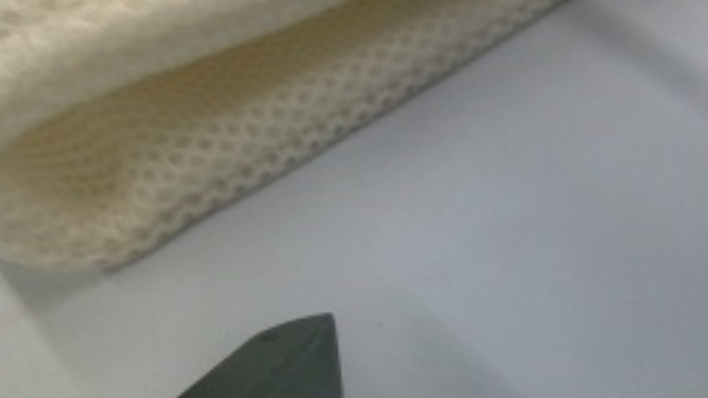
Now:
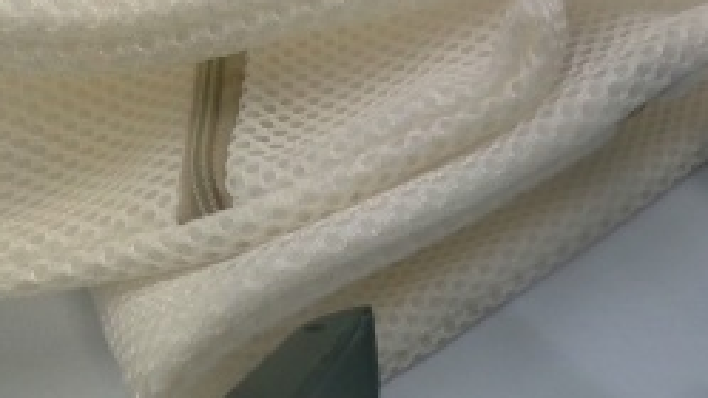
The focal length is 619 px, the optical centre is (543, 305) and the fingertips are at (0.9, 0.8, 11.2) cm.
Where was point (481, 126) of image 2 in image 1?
out of view
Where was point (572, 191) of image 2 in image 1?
[420, 9]
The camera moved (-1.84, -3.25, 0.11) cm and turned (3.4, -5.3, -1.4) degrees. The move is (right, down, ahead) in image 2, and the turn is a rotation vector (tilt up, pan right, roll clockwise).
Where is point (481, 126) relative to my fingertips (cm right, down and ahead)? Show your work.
Match in image 1: out of view, so can't triangulate
Depth ≈ 13.1 cm
Right of the camera = (x - centre x) · depth / focal length = (481 - 543) · 13.1 / 619 = -1.3 cm
Down from the camera = (y - centre y) · depth / focal length = (126 - 305) · 13.1 / 619 = -3.8 cm
From the fingertips = (right, down, depth) - fingertips = (-1.3, -3.8, 13.1) - (0.9, 0.8, 11.2) = (-2.2, -4.6, 1.9) cm
Between the fingers? no
